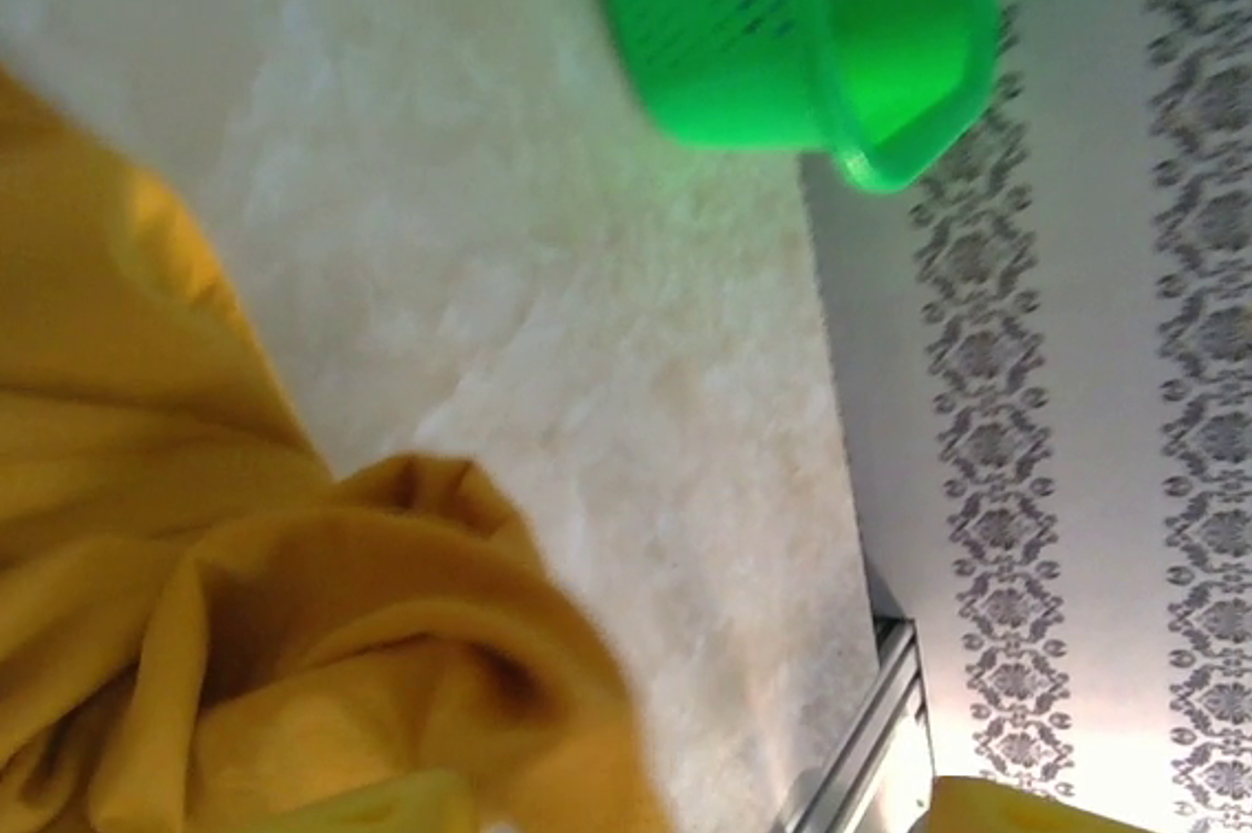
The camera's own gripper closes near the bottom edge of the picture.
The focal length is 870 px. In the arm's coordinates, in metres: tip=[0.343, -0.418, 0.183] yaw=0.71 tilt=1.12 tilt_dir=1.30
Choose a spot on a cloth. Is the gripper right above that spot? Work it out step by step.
Cloth: pixel (247, 637)
Going straight down, the gripper lands at: (64, 698)
Error right in the image ≈ 0.025 m
Error up in the image ≈ 0.010 m
Image right, in the arm's axes = (cos(yaw), sin(yaw)) = (cos(0.71), sin(0.71)) = (0.758, 0.652)
Image up, in the arm's axes = (-sin(yaw), cos(yaw)) = (-0.652, 0.758)
Move = error right × image right + error up × image up = 0.025 × (0.758, 0.652) + 0.010 × (-0.652, 0.758) = (0.012, 0.024) m
Goal = tip + move = (0.343, -0.418) + (0.012, 0.024) = (0.355, -0.394) m
Length of the move = √(0.012² + 0.024²) = 0.027 m
Lined up (within 0.02 m)? 0.027 ≥ 0.02, so no
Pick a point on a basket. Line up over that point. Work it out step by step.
Basket: pixel (904, 91)
Going straight down, the gripper lands at: (64, 698)
Error right in the image ≈ 0.338 m
Error up in the image ≈ 0.267 m
Image right, in the arm's axes = (cos(yaw), sin(yaw)) = (cos(0.71), sin(0.71)) = (0.758, 0.652)
Image up, in the arm's axes = (-sin(yaw), cos(yaw)) = (-0.652, 0.758)
Move = error right × image right + error up × image up = 0.338 × (0.758, 0.652) + 0.267 × (-0.652, 0.758) = (0.082, 0.423) m
Goal = tip + move = (0.343, -0.418) + (0.082, 0.423) = (0.425, 0.005) m
Length of the move = √(0.082² + 0.423²) = 0.431 m
Lined up to begin with (within 0.02 m)? 0.431 ≥ 0.02, so no
